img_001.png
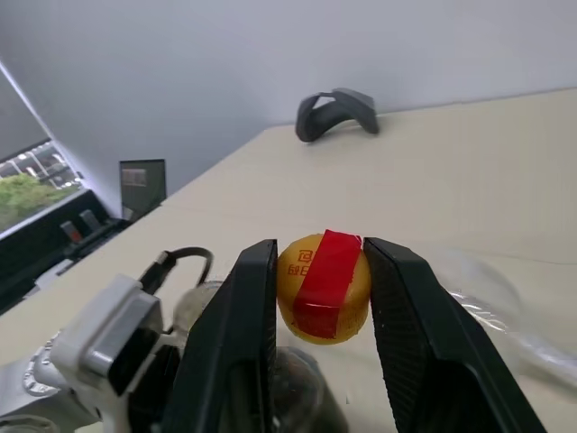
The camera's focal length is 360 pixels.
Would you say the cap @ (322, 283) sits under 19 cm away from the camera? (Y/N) Y
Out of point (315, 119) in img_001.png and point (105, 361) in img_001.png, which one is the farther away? point (315, 119) in img_001.png
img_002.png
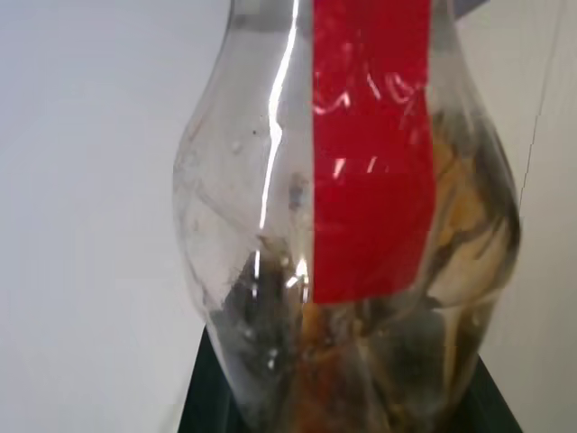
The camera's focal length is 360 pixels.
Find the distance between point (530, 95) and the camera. about 41 cm
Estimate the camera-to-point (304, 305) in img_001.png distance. about 9 cm
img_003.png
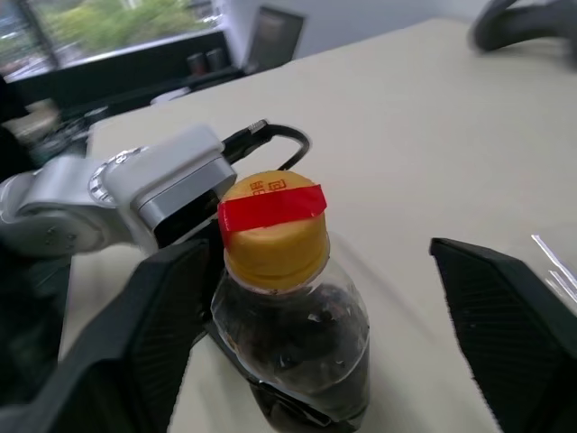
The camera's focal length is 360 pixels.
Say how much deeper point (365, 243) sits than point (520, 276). about 23 cm
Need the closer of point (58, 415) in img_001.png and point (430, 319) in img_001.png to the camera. point (430, 319) in img_001.png
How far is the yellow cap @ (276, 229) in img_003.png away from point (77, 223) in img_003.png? about 19 cm
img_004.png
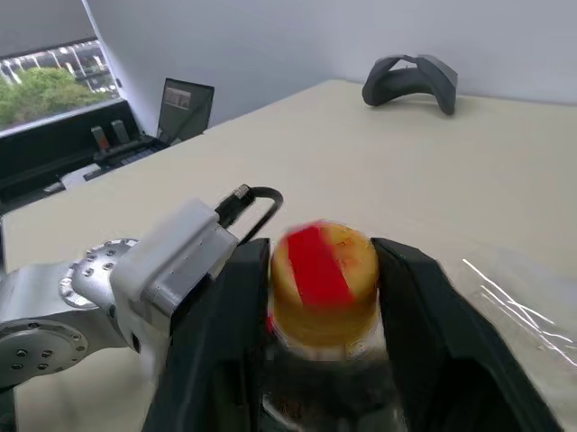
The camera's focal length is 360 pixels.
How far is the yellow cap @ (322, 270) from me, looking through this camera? about 9 cm
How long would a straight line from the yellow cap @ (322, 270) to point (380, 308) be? about 2 cm
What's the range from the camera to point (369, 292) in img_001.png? about 9 cm
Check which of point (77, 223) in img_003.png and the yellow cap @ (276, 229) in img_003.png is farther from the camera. point (77, 223) in img_003.png
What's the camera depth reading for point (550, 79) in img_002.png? about 39 cm
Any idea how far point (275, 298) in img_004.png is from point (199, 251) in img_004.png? about 6 cm
